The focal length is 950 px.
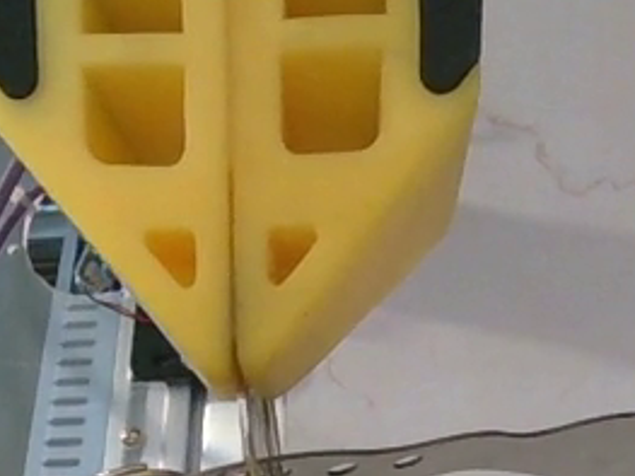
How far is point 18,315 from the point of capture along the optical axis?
0.51 m

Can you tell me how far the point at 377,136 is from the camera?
0.10 meters

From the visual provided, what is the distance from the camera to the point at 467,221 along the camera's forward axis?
0.51 m

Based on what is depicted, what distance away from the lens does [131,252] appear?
0.312 feet

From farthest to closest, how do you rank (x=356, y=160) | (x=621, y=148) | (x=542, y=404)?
(x=621, y=148)
(x=542, y=404)
(x=356, y=160)

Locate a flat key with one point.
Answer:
(517, 457)

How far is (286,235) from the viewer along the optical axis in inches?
3.76

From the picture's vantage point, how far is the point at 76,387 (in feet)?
1.58

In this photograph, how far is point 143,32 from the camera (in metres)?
0.10

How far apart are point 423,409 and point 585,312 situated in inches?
3.81

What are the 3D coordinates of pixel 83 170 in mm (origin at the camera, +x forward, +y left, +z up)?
(95, 23, 7)

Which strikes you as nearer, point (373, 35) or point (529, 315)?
point (373, 35)

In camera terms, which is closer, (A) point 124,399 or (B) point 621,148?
(A) point 124,399

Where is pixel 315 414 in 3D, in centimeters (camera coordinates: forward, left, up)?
(46.0, 0.1, -8.6)

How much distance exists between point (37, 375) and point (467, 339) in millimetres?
221

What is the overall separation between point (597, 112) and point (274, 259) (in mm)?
483

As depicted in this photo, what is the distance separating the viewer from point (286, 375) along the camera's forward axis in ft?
0.33

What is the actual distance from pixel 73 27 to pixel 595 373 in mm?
404
